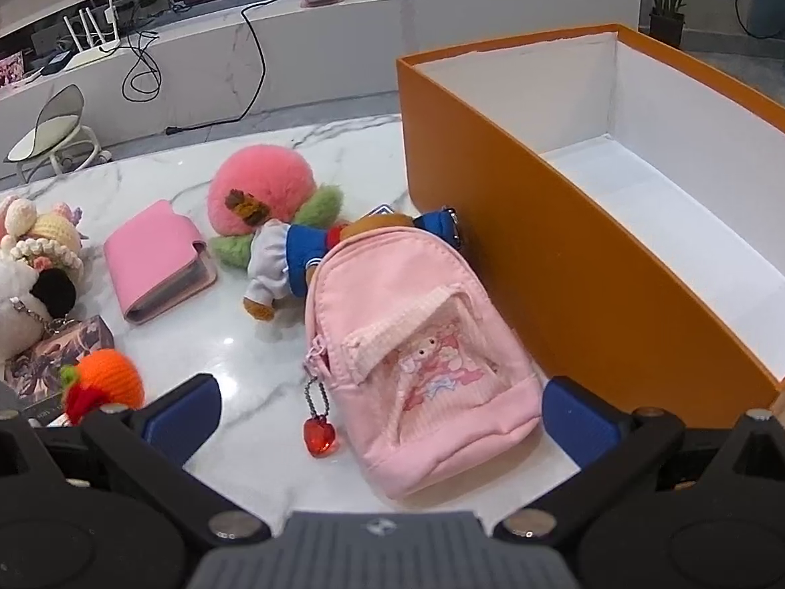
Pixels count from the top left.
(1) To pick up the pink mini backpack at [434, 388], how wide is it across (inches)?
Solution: 3.3 inches
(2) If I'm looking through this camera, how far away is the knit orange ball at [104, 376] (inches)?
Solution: 9.0 inches
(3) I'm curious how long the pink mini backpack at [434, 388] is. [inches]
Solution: 4.8 inches
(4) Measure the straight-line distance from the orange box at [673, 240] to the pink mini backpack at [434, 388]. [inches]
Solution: 9.1 inches
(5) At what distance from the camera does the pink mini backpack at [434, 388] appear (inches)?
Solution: 8.8 inches
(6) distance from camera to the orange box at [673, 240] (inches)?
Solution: 13.0 inches
